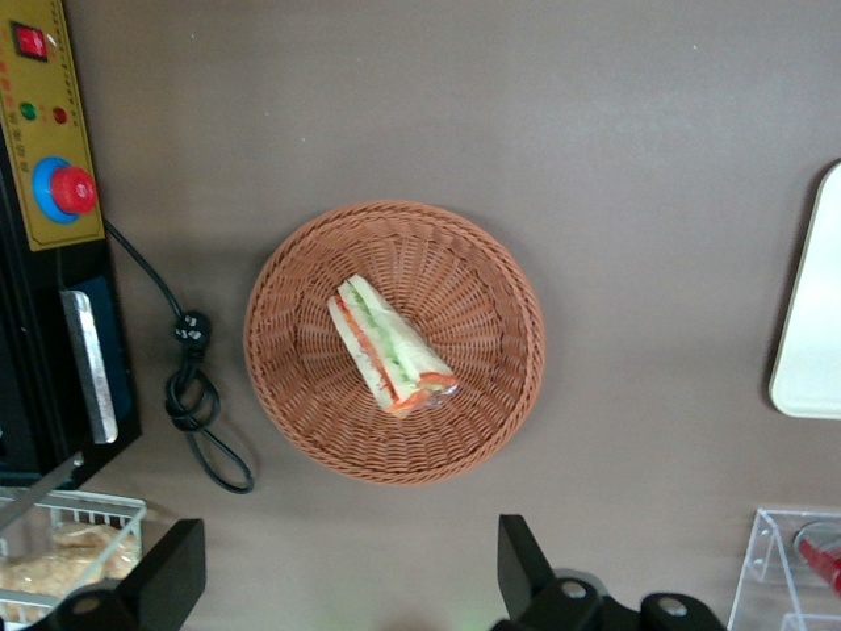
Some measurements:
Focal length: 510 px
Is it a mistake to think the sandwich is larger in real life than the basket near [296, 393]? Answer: yes
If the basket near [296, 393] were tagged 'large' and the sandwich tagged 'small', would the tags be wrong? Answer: no
